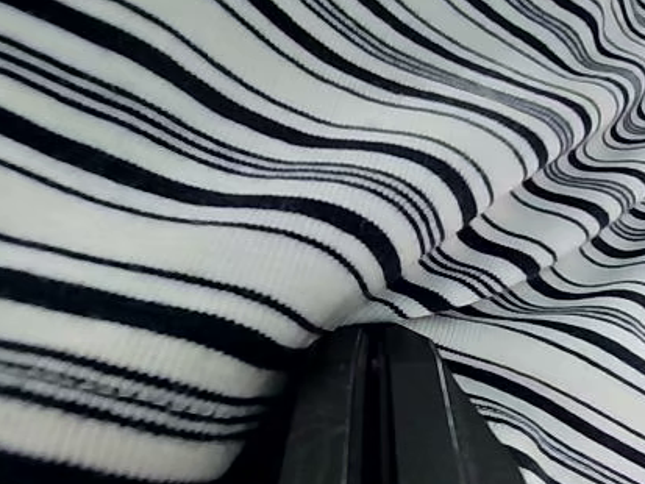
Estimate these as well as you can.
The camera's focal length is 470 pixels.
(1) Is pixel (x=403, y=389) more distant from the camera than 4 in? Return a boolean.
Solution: False
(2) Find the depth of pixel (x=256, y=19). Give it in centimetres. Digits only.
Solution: 8.6
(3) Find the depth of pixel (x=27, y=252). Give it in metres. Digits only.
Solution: 0.066
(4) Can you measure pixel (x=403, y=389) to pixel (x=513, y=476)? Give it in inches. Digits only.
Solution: 0.7
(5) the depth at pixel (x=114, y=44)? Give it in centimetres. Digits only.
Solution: 7.7
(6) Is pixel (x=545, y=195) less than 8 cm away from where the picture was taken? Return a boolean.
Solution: False
